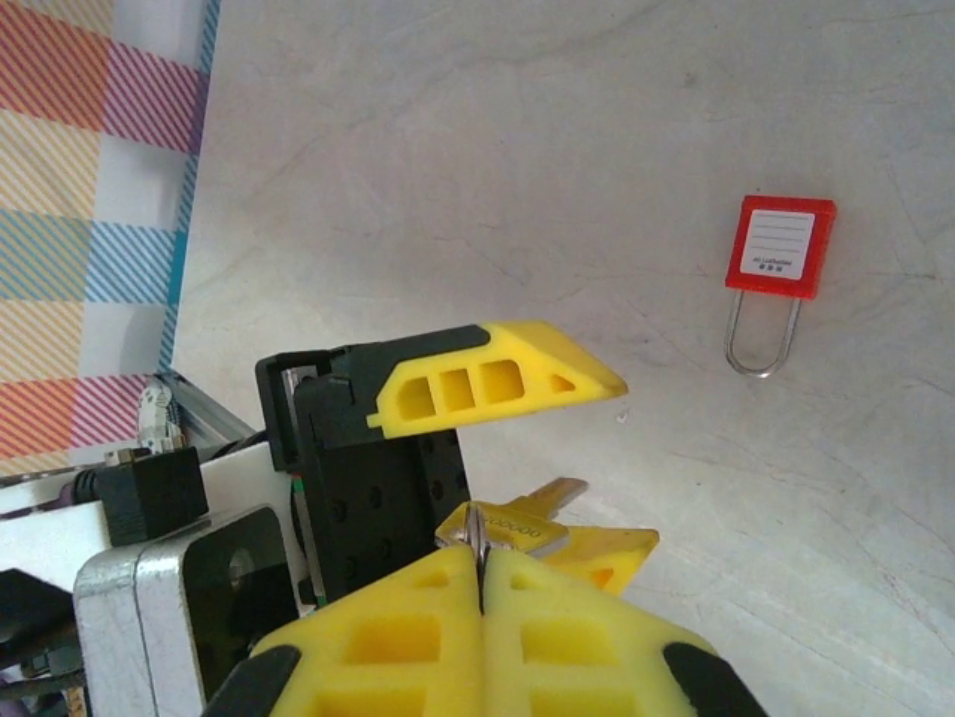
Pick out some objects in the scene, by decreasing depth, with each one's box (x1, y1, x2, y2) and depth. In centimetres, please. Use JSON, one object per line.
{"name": "colorful checkered cloth", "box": [0, 0, 219, 475], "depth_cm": 56.7}
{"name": "red padlock", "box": [724, 196, 837, 378], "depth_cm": 27.2}

